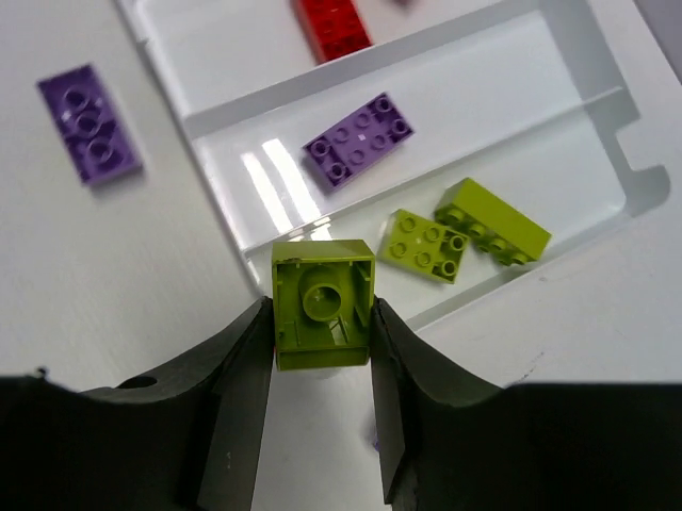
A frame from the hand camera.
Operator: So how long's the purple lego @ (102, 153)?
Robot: 65 millimeters
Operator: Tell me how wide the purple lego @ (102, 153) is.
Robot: 31 millimeters
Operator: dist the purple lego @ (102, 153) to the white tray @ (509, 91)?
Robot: 264 millimeters
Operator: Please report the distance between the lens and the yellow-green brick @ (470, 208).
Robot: 244 millimeters
